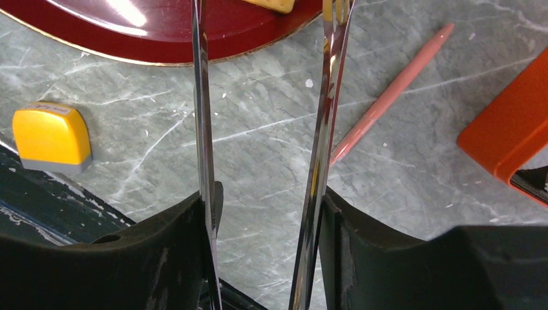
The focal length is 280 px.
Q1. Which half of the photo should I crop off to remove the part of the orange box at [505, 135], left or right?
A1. Right.

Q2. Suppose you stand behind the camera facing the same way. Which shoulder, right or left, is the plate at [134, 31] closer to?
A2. Left.

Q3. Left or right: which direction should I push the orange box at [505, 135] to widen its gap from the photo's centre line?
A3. Right.

